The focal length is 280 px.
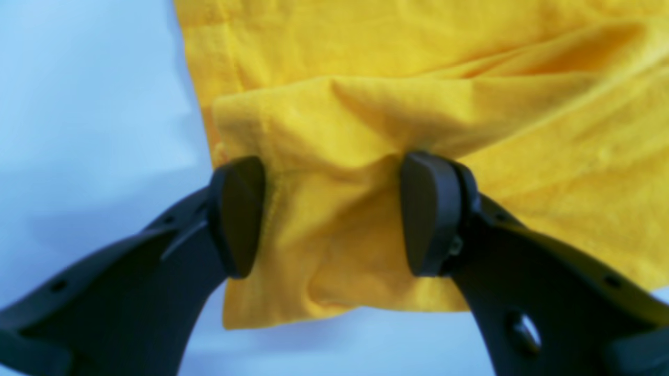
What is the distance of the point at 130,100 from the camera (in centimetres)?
14.8

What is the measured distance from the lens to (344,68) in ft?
0.375

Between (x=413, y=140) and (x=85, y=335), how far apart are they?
0.107 meters

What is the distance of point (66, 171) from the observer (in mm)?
158

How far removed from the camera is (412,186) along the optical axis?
3.82 inches

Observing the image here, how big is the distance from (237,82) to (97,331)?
0.105 m

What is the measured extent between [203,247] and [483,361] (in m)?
0.133

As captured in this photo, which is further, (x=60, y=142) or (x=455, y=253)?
(x=60, y=142)

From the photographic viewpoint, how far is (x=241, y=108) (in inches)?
4.23

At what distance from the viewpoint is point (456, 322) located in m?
0.132

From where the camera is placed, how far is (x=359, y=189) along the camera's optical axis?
0.380 ft

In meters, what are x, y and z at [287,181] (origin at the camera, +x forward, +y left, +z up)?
(0.117, 0.022, 0.004)

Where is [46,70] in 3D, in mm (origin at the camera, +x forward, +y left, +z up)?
(151, 160, 66)

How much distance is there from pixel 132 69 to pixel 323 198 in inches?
4.87

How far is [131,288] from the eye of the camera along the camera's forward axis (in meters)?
0.060

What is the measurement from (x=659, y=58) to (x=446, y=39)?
7.4 centimetres

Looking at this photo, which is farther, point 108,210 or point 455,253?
point 108,210

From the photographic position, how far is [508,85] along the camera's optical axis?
0.335ft

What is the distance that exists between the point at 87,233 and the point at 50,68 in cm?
9.2

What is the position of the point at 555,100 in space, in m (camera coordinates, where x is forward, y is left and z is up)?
(0.100, -0.077, 0.032)

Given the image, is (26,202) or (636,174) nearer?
(636,174)
